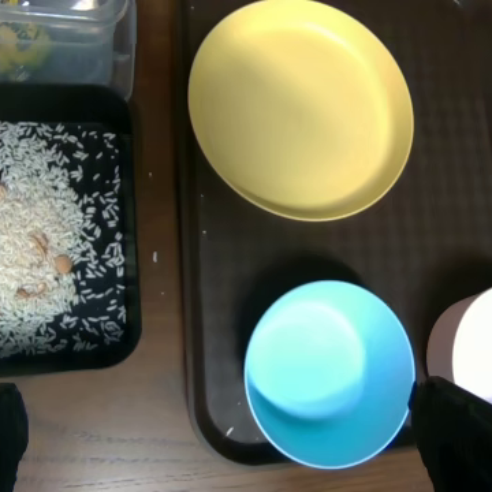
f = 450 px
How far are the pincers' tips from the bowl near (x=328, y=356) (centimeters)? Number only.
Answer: 25.1
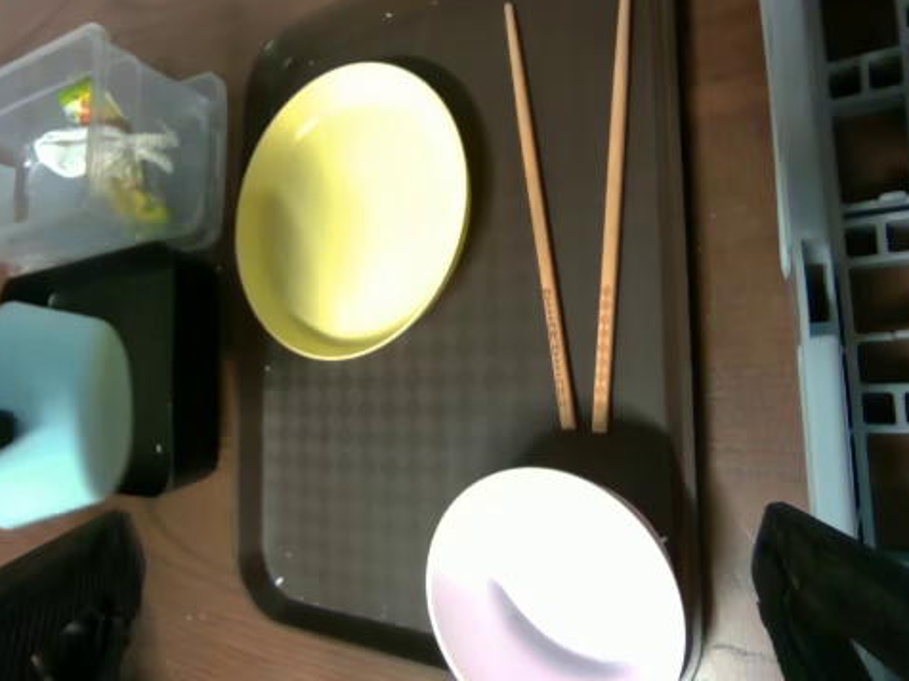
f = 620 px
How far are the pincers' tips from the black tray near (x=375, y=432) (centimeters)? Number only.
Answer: 29.0
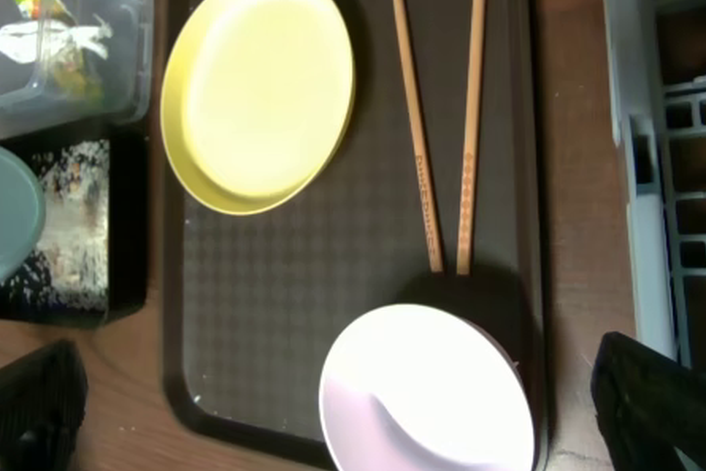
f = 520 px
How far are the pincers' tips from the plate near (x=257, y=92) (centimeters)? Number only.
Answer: 32.9
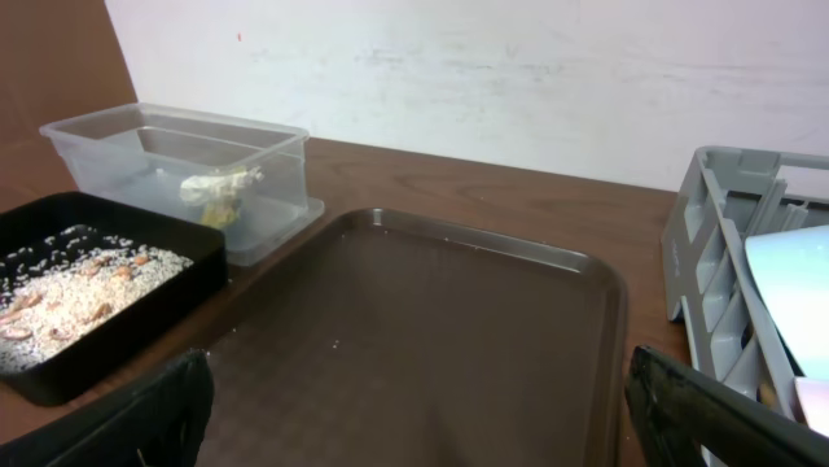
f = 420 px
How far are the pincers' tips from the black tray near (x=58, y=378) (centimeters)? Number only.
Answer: 30.2
